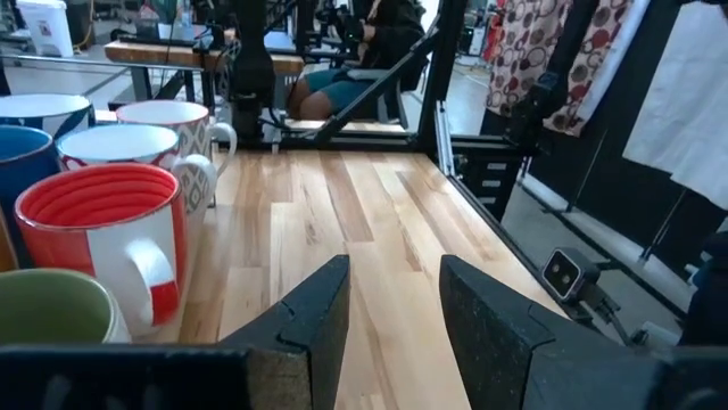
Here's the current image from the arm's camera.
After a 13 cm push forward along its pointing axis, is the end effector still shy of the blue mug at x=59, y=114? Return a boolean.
True
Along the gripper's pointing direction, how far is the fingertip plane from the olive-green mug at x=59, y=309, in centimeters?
About 6.4 cm
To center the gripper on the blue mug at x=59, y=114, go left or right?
Left
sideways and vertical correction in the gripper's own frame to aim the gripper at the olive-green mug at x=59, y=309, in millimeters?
171 mm to the left and 59 mm down
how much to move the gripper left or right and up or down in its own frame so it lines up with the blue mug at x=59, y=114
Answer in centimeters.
29.3 cm to the left and 2.2 cm up
